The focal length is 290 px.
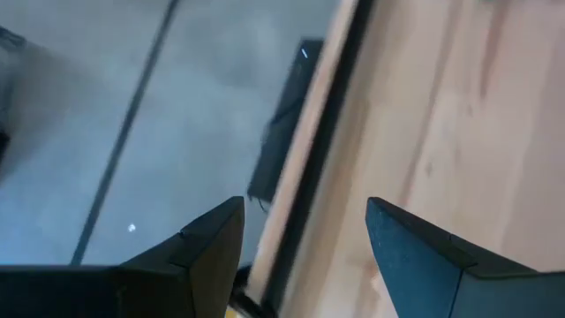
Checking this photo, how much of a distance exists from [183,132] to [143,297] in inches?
60.19

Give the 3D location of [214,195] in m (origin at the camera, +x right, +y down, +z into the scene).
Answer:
(-0.329, 0.162, 1.355)

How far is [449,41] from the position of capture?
316 mm

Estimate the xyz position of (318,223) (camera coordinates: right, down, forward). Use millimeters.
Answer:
(38, 70, 326)

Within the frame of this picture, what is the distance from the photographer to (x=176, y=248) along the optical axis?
66mm

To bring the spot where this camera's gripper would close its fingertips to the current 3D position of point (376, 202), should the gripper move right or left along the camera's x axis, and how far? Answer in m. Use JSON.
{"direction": "right", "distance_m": 0.022}

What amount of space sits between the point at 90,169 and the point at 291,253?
1752 mm

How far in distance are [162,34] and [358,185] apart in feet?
5.706

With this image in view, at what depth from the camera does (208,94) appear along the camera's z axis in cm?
146.9

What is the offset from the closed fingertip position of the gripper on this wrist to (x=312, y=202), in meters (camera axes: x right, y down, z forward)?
(0.022, 0.028, 0.220)

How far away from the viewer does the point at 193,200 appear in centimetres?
138.8

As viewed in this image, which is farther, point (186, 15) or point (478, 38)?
point (186, 15)

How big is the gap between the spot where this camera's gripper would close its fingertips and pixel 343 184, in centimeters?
22.3

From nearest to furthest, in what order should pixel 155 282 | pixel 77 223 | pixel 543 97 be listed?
pixel 155 282, pixel 543 97, pixel 77 223

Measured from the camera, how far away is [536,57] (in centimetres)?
28.6

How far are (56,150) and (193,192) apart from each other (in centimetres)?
108.9

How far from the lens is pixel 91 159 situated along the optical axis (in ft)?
5.454

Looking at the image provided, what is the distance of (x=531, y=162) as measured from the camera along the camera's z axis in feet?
0.892

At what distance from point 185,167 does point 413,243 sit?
4.791 feet

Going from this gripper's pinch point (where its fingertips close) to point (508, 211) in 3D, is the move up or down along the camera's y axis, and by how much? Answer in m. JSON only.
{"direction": "down", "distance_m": 0.029}

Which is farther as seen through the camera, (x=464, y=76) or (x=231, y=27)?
(x=231, y=27)

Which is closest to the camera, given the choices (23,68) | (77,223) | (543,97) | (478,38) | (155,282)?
(155,282)

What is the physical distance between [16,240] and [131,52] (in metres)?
1.368

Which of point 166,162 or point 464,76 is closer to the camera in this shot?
point 464,76

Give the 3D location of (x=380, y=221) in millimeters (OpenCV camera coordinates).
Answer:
(31, 19, 93)

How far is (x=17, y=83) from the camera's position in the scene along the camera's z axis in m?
2.031

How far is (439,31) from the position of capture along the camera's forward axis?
321 millimetres
